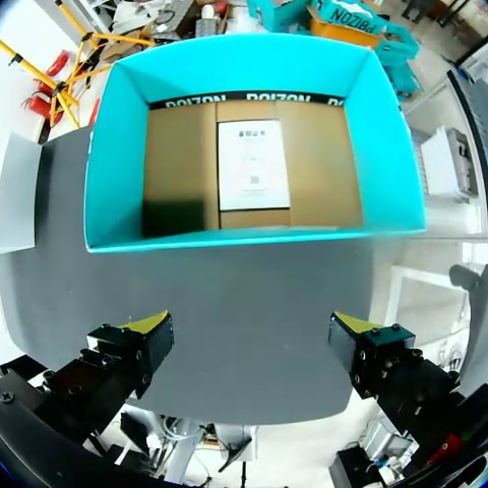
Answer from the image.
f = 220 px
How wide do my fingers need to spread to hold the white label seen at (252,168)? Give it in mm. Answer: ~114 millimetres
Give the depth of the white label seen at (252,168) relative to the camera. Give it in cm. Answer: ~34.5 centimetres
